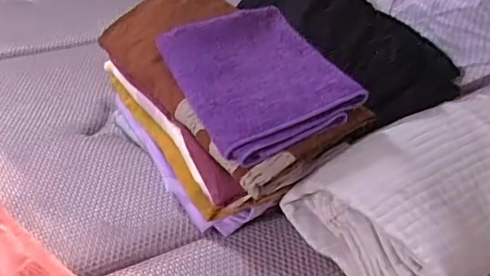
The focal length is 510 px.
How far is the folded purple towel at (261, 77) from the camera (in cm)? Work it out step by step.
Edge pixels: (186, 24), (264, 160)
True span ≈ 14.9 cm
Apparent span = √((264 - 186)² + (160 - 24)²) = 157 px
Distance from the camera = focal length × true span / apparent span = 510 × 14.9 / 157 = 48.4 cm
